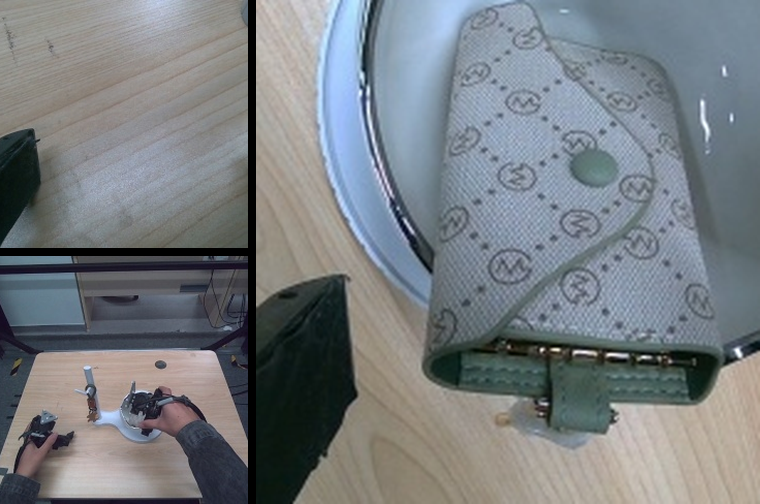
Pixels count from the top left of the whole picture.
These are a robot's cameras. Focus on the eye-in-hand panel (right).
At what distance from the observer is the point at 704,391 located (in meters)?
0.11

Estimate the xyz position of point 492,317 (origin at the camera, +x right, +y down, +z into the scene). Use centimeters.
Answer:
(-0.3, 1.3, 10.3)

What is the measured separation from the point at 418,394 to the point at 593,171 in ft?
0.41

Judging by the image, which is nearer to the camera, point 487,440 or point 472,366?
point 472,366

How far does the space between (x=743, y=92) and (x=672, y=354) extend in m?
0.08

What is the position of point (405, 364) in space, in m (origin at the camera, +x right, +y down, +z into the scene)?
(-0.038, 0.042, 0.203)

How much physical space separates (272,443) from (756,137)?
0.14 m

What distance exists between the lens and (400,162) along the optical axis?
0.13 m

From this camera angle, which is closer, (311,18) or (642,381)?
(642,381)

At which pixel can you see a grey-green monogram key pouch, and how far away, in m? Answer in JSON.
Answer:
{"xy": [563, 206], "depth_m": 0.115}

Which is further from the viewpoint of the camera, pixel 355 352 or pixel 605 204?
pixel 355 352

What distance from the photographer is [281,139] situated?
7.09 inches

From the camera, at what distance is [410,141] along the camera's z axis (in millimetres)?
131

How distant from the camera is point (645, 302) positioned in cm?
10.9

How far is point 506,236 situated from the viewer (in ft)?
0.37

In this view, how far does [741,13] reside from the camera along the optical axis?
14.1 cm

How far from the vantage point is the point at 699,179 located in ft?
0.51
